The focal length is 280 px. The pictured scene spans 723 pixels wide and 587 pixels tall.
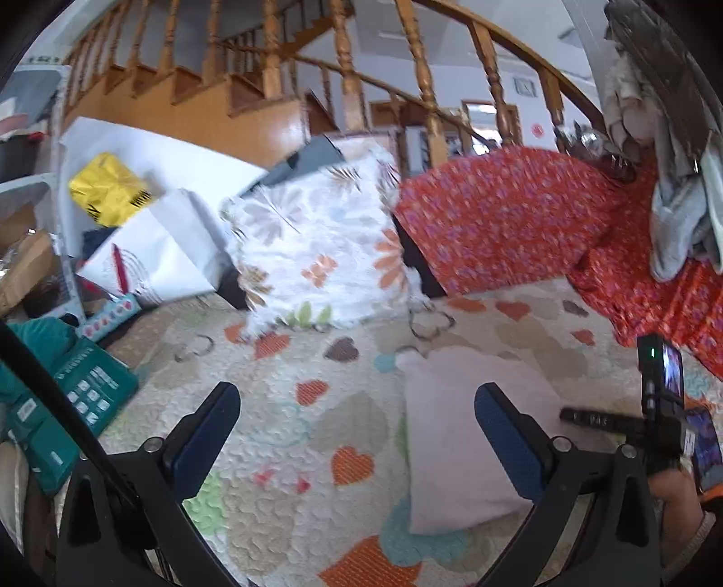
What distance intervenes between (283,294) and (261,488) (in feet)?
1.43

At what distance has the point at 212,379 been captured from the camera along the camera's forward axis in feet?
1.56

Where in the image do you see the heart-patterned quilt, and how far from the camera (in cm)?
(289, 433), 35.7 cm

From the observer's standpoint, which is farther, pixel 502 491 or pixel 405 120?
pixel 405 120

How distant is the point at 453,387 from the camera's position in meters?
0.36

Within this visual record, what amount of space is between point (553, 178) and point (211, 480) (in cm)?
94.4

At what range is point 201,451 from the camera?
69mm

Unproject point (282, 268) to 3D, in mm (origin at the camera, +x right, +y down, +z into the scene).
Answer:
(-176, -81, 628)

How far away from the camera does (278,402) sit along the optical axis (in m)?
0.42

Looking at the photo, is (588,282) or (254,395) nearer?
(254,395)

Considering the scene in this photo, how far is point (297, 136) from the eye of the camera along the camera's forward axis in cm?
70.6

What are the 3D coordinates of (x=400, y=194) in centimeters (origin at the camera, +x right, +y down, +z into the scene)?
(10.2, -26.1, 63.0)

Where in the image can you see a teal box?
(77,406)

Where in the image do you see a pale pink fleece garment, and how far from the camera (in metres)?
(456, 433), 0.302 metres

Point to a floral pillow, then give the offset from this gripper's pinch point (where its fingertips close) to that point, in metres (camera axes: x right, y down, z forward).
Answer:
(316,257), offset (-0.092, -0.137, 0.486)

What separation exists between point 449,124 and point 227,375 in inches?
89.66

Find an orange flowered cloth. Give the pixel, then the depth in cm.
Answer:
(497,216), 62.1 cm

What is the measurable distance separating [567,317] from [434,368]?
36.5 centimetres

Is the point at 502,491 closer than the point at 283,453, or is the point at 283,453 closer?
the point at 502,491

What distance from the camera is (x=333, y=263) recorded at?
609 millimetres

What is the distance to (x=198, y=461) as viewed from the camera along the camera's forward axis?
6.6 centimetres

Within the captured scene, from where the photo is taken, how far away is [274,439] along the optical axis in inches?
13.66
